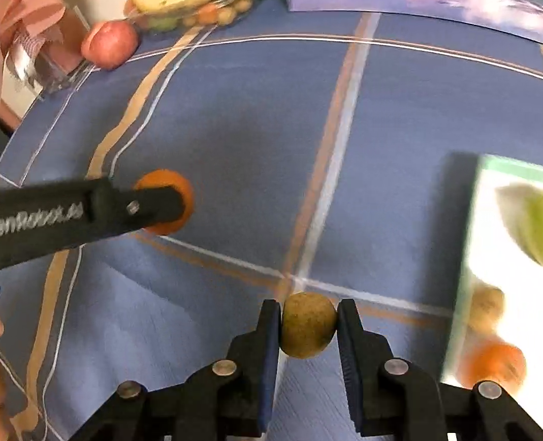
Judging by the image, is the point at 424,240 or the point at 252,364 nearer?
the point at 252,364

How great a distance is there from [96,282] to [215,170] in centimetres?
13.7

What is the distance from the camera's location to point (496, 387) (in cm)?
5.5

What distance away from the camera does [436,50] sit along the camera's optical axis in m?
0.225

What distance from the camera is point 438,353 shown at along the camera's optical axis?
14.2cm

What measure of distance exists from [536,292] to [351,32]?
0.277 m

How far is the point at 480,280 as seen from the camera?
147 mm

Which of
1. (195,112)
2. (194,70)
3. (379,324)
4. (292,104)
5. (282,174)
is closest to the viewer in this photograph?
(379,324)

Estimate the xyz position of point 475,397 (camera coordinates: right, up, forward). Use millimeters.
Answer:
(49, -44, 55)

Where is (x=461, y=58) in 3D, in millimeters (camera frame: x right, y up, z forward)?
(166, 148, 214)

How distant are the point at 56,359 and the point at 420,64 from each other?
0.414 m

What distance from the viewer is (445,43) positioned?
226 millimetres

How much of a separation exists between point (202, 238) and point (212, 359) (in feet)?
0.272

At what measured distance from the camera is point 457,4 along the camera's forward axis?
22.2 cm

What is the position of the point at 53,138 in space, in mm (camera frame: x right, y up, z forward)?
(-320, 118, 362)

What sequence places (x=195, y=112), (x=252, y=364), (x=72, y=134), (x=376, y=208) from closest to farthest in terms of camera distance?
(x=252, y=364), (x=376, y=208), (x=195, y=112), (x=72, y=134)

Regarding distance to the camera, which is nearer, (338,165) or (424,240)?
(424,240)

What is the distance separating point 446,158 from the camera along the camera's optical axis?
183 mm

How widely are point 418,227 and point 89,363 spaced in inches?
10.35

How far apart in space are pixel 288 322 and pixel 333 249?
0.084 metres

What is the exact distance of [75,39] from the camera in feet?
1.288

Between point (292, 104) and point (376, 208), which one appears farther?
point (292, 104)

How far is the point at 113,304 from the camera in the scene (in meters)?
0.216
